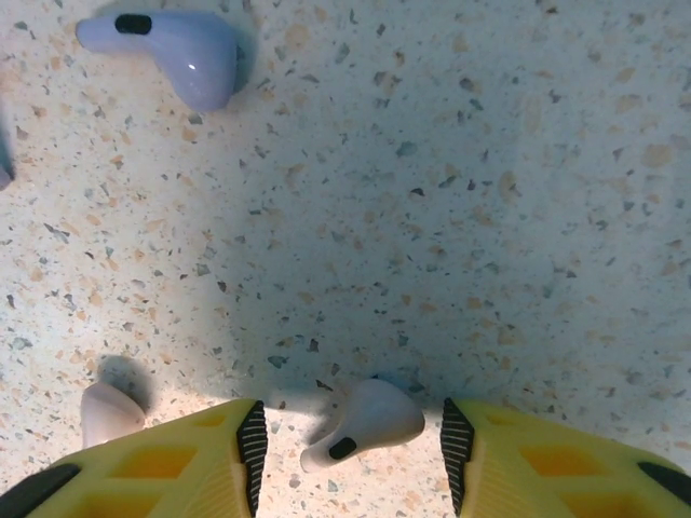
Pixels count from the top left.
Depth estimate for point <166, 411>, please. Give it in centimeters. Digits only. 10.8
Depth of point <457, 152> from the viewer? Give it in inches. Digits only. 3.0
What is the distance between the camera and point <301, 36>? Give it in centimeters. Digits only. 7.6
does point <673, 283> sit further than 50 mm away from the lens yes
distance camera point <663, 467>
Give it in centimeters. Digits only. 6.1
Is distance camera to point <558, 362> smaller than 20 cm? yes
